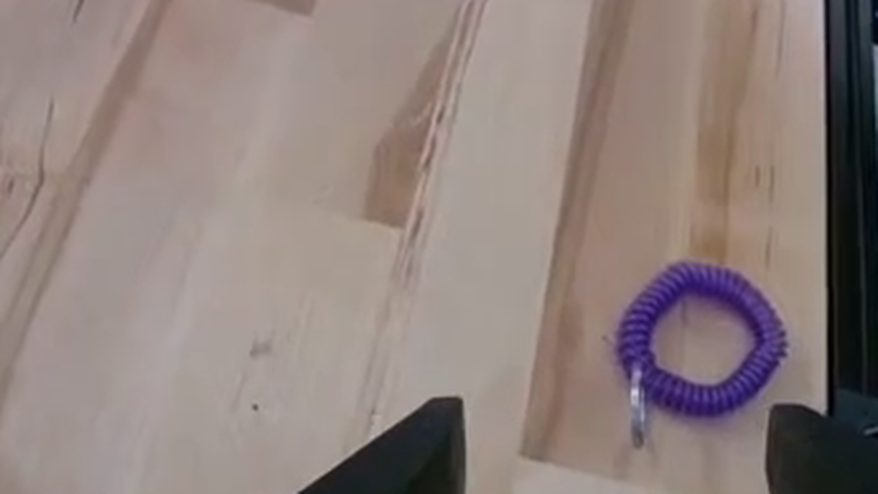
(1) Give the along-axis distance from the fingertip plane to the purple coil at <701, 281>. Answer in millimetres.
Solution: 142
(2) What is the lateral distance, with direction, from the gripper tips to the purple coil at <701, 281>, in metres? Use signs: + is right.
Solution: +0.04
